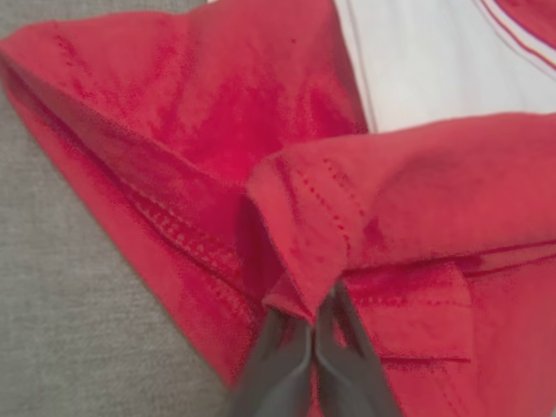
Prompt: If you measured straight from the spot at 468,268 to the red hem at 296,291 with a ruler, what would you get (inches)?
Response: Roughly 2.3 in

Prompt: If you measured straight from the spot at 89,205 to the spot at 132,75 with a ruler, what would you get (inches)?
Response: Roughly 1.3 in

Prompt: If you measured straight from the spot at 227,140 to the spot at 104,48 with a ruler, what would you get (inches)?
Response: Roughly 1.4 in

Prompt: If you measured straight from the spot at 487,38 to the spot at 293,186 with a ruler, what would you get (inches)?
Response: Roughly 4.4 in

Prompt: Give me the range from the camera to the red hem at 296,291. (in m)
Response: Roughly 0.089 m

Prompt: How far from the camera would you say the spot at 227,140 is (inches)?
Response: Roughly 4.8 in

